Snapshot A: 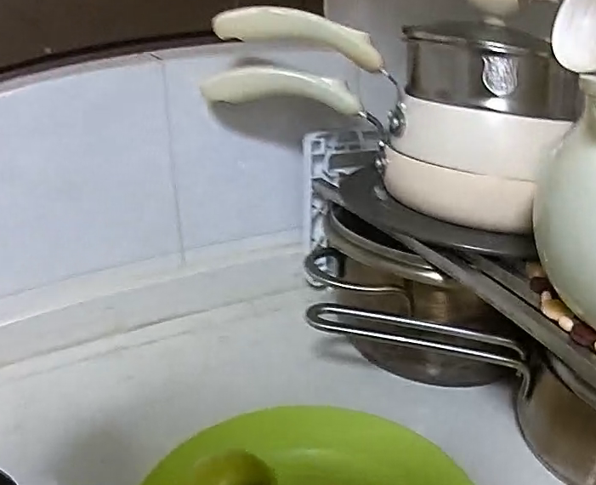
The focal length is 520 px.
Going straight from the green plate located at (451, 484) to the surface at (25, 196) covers 406 mm.
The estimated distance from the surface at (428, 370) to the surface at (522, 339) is 82 mm.
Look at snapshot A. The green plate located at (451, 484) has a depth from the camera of 291 mm.
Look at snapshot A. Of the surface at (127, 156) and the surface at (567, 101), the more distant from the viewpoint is the surface at (127, 156).
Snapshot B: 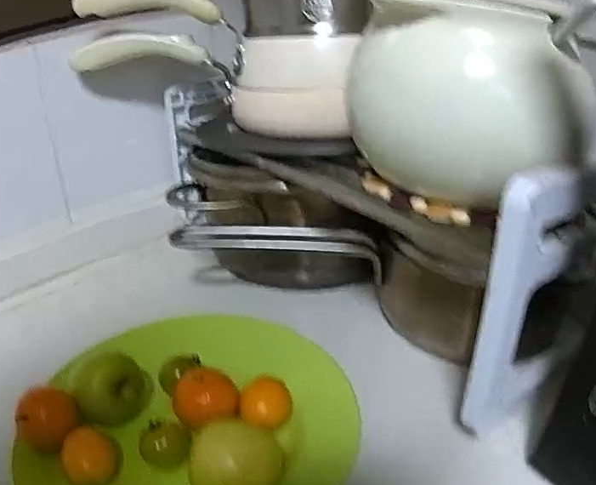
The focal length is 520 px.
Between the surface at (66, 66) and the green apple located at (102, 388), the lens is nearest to the green apple located at (102, 388).
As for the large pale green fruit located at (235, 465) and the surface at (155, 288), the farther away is the surface at (155, 288).
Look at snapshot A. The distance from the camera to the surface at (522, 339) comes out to 364 mm.
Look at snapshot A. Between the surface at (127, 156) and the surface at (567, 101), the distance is 357 mm.
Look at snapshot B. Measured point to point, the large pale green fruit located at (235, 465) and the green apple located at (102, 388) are 111 mm apart.
